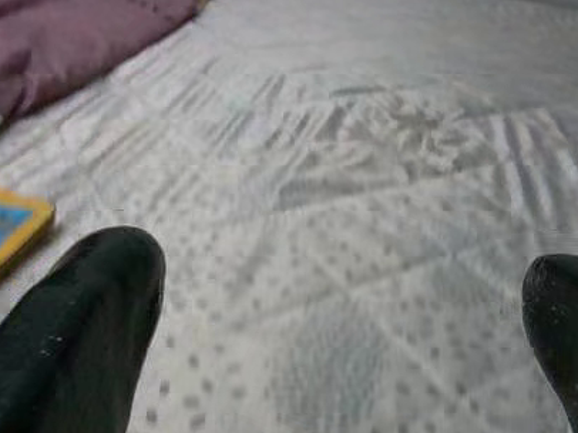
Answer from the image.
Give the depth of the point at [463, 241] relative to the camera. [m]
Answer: 0.438
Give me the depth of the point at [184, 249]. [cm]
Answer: 39.6
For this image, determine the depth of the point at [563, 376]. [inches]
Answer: 3.5
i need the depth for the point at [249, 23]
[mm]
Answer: 893
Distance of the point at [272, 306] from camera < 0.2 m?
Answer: no
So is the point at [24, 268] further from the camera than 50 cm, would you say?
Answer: no
